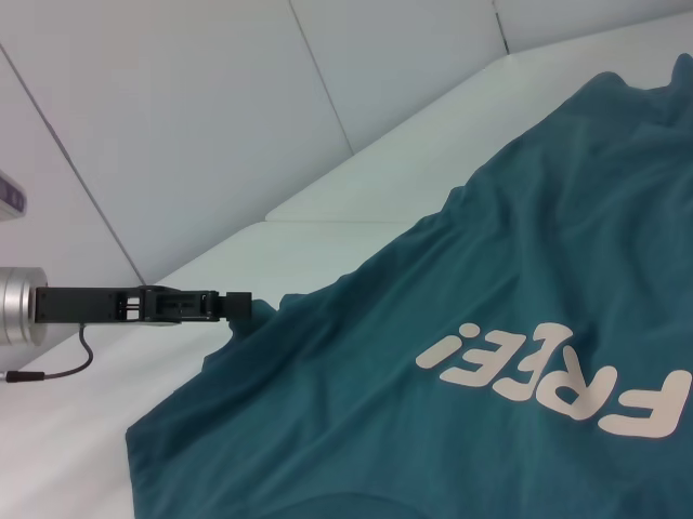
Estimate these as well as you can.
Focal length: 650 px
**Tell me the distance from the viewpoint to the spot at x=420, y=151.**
874 millimeters or so.

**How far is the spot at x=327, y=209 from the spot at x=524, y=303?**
Around 426 millimeters, point to point.

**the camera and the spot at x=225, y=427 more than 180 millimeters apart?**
Yes

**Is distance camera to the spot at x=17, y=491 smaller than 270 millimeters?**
No

